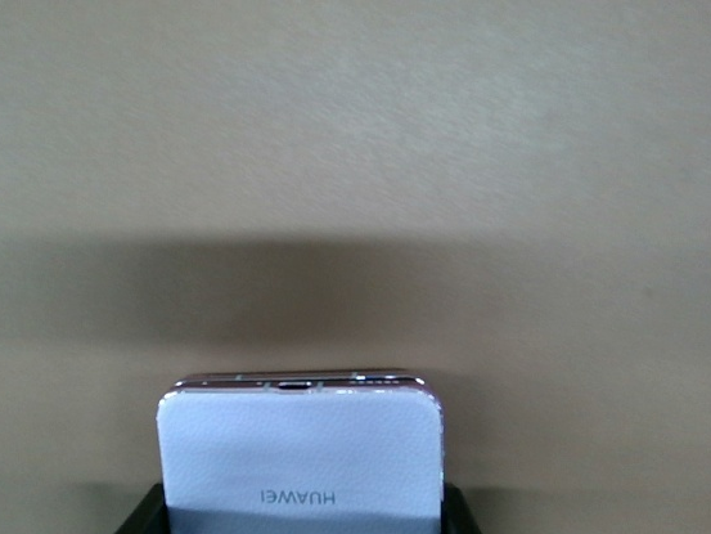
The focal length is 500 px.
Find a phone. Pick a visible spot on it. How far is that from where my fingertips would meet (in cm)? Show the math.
Where the fingertips would meet: at (307, 502), depth ≈ 16.4 cm
Phone: at (304, 476), depth ≈ 12.8 cm
Forward = object depth - fingertip depth = 12.8 - 16.4 = -3.6 cm
Right of the fingertips ≈ 0.2 cm
Down from the fingertips ≈ -2.1 cm
Total distance = √(forward² + right² + down²) = √((-3.6)² + 0.2² + (-2.1)²) = 4.2 cm
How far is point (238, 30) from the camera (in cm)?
11.5
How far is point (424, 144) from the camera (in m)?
0.12
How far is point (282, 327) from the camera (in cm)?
13.2
